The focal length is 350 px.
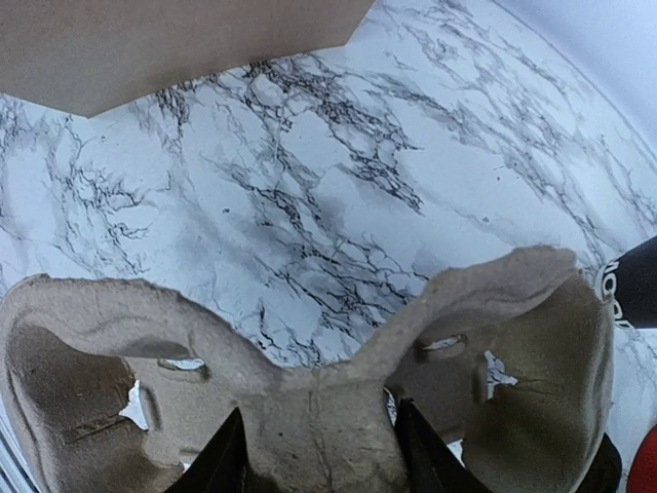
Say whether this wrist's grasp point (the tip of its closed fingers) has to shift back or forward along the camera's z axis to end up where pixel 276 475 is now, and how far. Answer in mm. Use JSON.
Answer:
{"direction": "back", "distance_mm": 31}

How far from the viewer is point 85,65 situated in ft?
0.632

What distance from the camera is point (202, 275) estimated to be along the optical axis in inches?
9.38

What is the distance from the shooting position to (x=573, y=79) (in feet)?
1.053

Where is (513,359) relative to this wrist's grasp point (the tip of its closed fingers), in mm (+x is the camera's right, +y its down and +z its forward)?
(60, -15, 2)

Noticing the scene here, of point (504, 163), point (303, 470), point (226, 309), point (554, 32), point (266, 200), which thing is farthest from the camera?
point (554, 32)

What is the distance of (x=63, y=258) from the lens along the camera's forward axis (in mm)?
236

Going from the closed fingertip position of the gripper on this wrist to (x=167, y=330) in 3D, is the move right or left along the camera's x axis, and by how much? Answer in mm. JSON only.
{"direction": "left", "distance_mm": 33}

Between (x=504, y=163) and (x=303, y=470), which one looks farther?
(x=504, y=163)

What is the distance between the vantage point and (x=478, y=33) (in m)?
0.326

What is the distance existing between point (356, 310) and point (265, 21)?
0.224 metres

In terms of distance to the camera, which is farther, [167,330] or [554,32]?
[554,32]

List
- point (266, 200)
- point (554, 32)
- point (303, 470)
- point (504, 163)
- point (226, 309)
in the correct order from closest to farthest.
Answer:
1. point (303, 470)
2. point (226, 309)
3. point (266, 200)
4. point (504, 163)
5. point (554, 32)

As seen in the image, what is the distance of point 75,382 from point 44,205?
24.9 centimetres

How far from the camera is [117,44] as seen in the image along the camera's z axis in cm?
18.9

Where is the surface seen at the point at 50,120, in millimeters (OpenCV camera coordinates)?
(-274, -125, 274)

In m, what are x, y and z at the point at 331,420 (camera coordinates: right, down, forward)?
(0.002, 0.036, 0.066)

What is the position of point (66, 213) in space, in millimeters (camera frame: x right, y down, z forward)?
(-215, -26, 247)

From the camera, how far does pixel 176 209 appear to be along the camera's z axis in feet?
0.825

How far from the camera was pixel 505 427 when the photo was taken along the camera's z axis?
0.324 feet

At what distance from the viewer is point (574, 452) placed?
0.077m

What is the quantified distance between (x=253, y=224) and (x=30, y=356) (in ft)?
0.620

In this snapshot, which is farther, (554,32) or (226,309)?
(554,32)

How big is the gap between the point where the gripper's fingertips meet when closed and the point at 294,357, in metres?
0.135

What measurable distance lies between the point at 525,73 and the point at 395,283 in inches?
11.18

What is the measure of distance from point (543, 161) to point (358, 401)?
12.35 inches

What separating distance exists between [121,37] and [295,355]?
245mm
